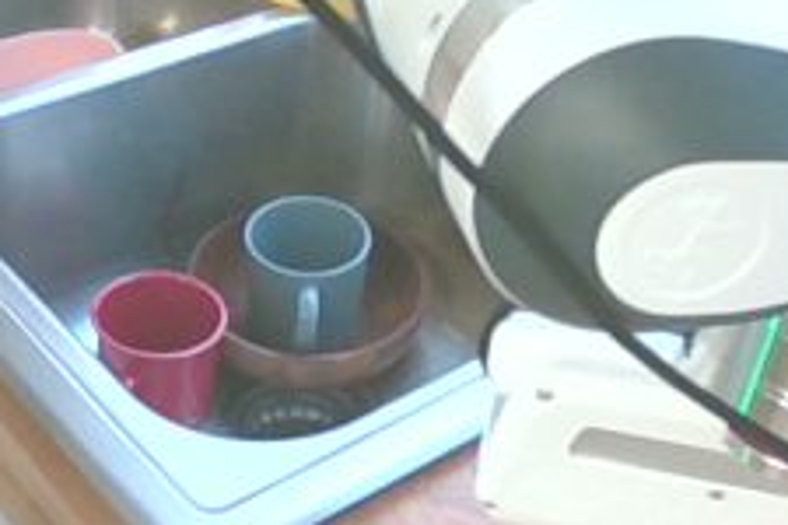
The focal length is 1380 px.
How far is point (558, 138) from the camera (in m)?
0.314
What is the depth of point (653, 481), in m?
0.453
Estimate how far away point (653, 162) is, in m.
0.307
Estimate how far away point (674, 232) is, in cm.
31.9
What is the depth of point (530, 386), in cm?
44.5
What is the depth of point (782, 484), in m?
0.442
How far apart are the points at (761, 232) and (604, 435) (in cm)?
14.6
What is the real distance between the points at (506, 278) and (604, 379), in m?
0.113
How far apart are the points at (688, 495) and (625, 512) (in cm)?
2.2
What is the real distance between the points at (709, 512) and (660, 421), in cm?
4.1
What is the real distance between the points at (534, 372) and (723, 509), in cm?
7.9
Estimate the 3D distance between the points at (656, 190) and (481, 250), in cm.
4.6
